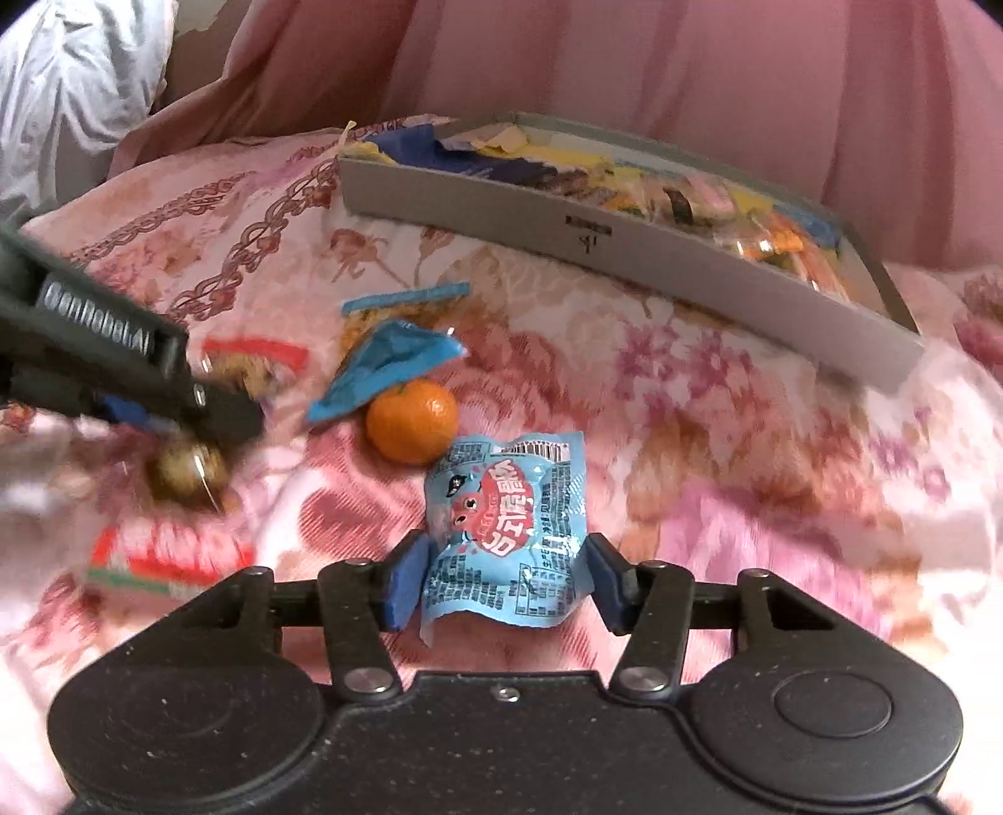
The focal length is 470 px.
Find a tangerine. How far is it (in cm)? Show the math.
Pixel: (412, 422)
Edges: (365, 422), (458, 422)
Apparent span = 458 - 365 = 93 px
Physical span: about 3.8 cm
Distance from the camera = focal length * physical span / apparent span = 470 * 3.8 / 93 = 19.2 cm
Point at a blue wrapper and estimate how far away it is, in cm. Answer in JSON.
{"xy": [503, 508], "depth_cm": 14.3}
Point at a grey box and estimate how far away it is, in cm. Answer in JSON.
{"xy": [872, 340], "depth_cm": 17.2}
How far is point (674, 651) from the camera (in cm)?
6.4
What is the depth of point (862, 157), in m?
0.37
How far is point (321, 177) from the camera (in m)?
0.28
